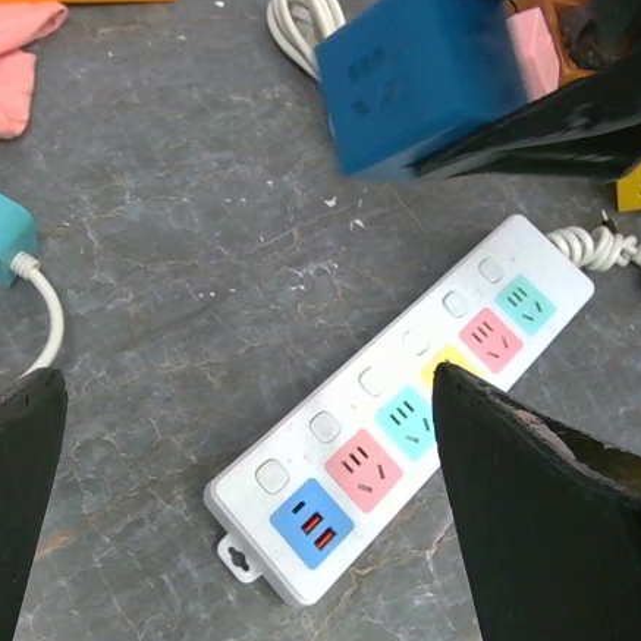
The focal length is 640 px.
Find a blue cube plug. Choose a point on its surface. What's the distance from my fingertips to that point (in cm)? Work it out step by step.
Where the fingertips would meet: at (246, 381), depth ≈ 14.9 cm
Blue cube plug: at (420, 72), depth ≈ 22.7 cm
Ahead = object depth - fingertip depth = 22.7 - 14.9 = 7.8 cm
Right of the fingertips ≈ 6.1 cm
Down from the fingertips ≈ -10.1 cm
Straight-line distance = sqrt(ahead^2 + right^2 + down^2) = sqrt(7.8^2 + 6.1^2 + (-10.1)^2) = 14.1 cm
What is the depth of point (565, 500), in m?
0.086
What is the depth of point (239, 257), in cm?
42.0
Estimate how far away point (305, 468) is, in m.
0.337
